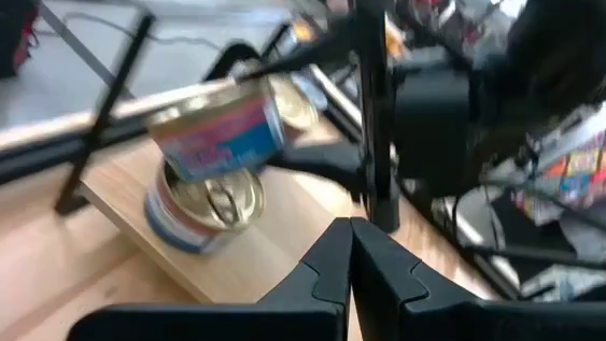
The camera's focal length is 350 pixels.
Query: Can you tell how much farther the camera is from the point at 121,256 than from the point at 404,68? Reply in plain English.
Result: Looks like 7.8 centimeters.
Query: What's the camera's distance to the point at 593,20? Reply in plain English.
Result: 14.2 centimeters.
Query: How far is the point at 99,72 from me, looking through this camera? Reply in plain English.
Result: Roughly 160.3 centimeters.
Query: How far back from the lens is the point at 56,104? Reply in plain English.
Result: The camera is 135.1 centimeters from the point at 56,104.
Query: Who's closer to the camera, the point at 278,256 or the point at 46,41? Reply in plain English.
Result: Should be the point at 278,256.
